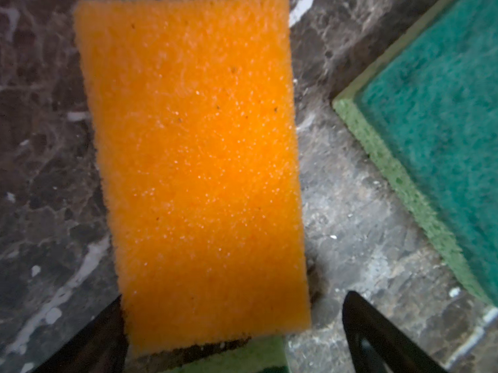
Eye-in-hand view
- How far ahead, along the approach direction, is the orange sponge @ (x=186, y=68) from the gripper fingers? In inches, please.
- Approximately 0.9 inches.
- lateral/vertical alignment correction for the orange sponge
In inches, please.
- Shift 0.7 inches left and 3.3 inches up.
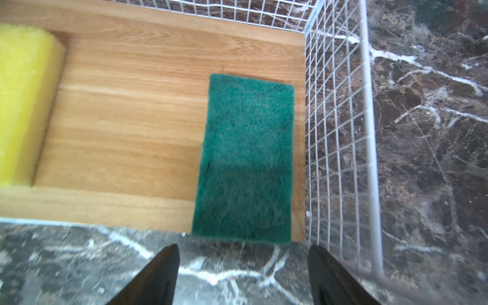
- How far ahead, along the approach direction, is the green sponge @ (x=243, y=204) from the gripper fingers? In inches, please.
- Approximately 1.2 inches.
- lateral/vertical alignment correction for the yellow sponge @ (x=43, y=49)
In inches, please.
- Shift 6.1 inches left and 3.9 inches up.
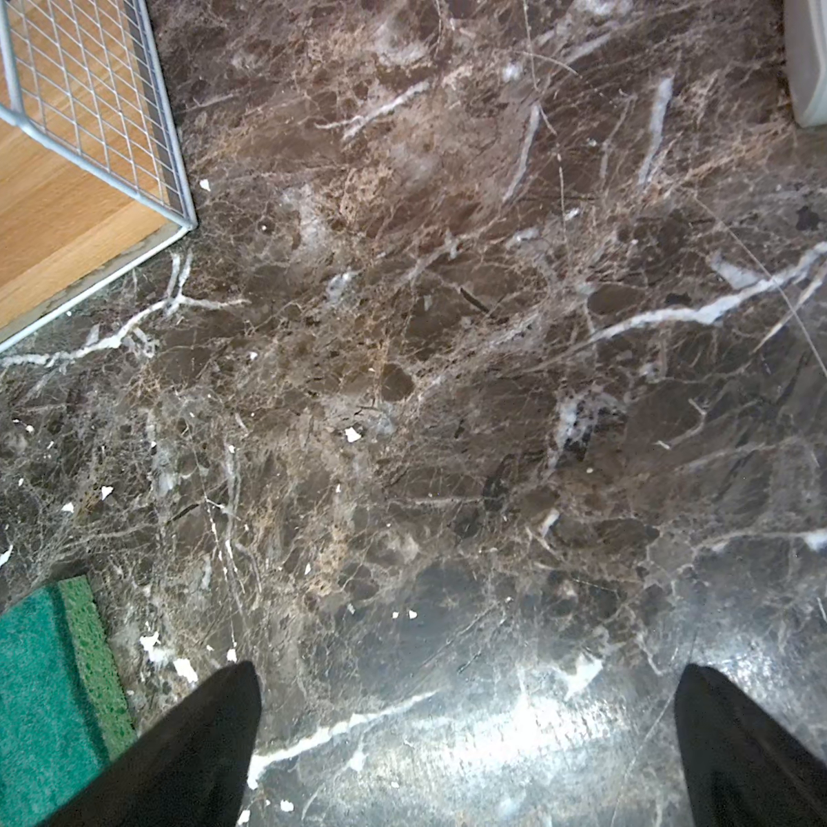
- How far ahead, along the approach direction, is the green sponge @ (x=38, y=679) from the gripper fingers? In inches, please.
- Approximately 3.5 inches.
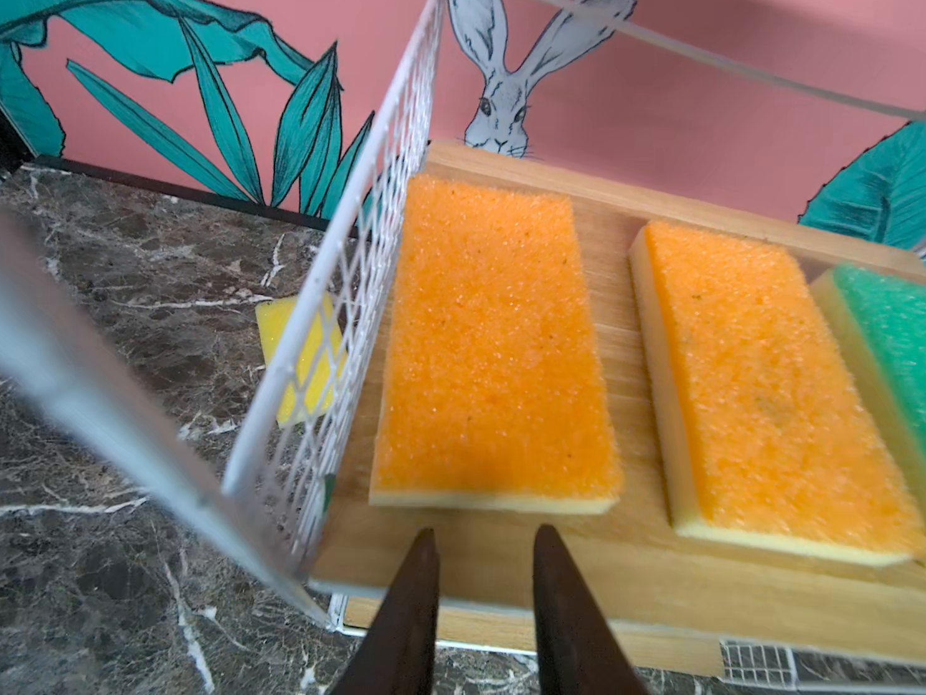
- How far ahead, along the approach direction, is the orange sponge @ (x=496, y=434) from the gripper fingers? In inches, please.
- Approximately 1.1 inches.
